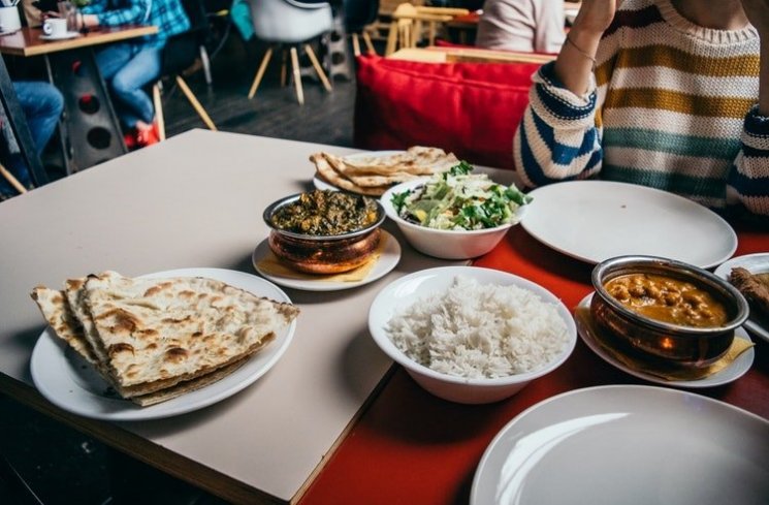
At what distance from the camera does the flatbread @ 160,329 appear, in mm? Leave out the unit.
655
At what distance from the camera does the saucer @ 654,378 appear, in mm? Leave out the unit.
618
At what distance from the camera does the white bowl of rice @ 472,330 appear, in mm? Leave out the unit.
617
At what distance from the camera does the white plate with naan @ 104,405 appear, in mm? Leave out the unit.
586
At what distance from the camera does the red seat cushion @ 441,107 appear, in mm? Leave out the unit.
1388
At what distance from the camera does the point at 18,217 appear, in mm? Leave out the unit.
952
